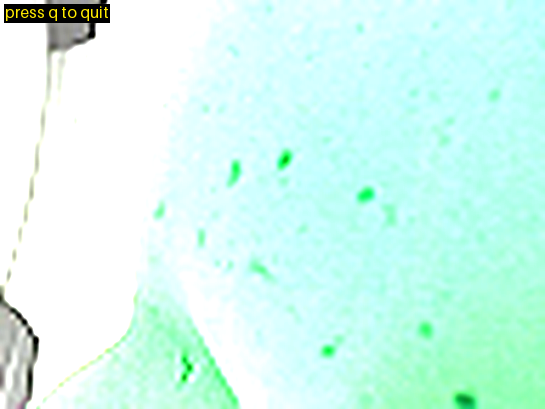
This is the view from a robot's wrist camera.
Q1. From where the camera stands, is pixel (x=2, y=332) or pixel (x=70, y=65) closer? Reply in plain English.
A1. Pixel (x=70, y=65) is the nearer one.

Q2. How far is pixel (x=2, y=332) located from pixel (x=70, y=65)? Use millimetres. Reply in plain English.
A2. Close to 368 mm.

